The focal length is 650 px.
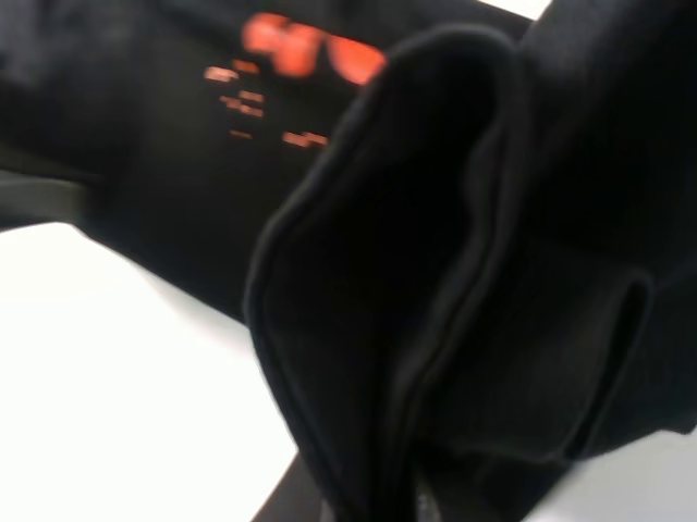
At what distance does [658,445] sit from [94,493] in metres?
0.24

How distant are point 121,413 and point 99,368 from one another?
0.02 metres

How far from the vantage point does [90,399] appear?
311 millimetres

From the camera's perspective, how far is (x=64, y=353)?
1.044 feet

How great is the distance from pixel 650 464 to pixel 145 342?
0.706 ft

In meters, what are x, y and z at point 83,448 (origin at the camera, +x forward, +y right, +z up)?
(0.309, -0.123, -0.086)

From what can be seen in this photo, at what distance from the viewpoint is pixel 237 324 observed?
0.29m

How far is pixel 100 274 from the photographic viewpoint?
31.6 centimetres

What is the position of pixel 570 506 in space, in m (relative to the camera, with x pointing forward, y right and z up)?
(0.241, 0.081, -0.088)

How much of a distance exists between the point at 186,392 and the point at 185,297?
4.3 cm

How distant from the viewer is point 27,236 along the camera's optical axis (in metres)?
0.33

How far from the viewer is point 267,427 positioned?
28.1 cm

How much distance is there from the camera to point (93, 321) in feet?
1.03

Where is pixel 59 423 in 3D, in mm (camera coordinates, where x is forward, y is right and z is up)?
(315, -136, -75)

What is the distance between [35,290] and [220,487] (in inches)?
5.38

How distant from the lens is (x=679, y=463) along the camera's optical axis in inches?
9.11

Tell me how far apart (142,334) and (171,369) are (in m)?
0.02

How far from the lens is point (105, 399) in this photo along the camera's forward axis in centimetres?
30.8
